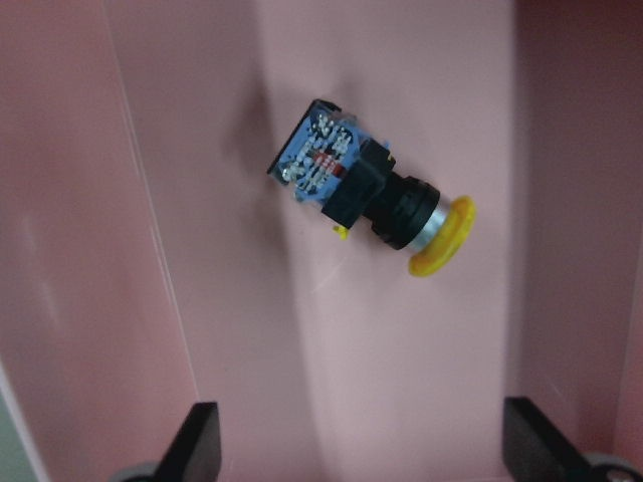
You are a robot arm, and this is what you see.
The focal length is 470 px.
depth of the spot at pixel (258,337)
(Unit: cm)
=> approximately 22.8 cm
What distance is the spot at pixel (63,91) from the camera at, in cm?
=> approximately 15.4 cm
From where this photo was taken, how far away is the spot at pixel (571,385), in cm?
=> approximately 23.5 cm
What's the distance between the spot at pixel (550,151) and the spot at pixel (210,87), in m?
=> approximately 0.143 m
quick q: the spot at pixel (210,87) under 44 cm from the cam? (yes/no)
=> yes
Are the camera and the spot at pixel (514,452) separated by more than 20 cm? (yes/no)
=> no
